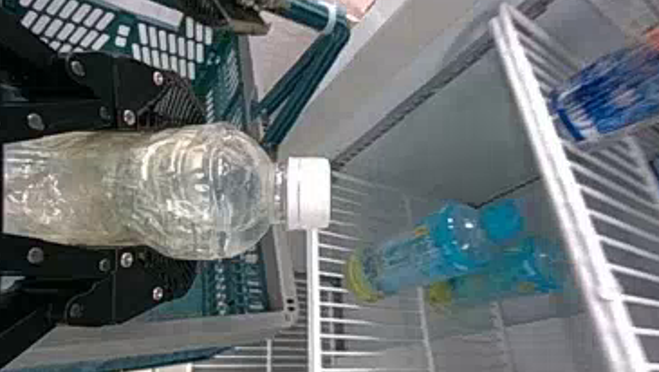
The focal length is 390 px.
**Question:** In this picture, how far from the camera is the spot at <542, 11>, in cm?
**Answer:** It's about 31.9 cm away.

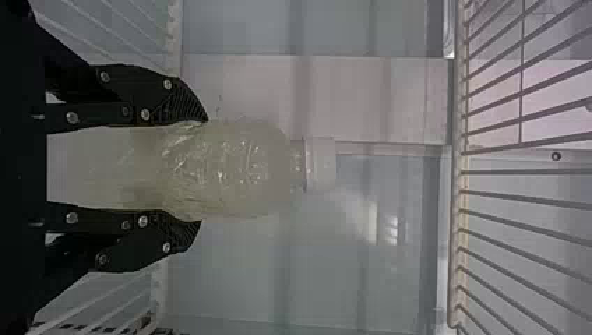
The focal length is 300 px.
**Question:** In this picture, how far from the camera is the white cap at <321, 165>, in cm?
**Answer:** It's about 16.2 cm away.

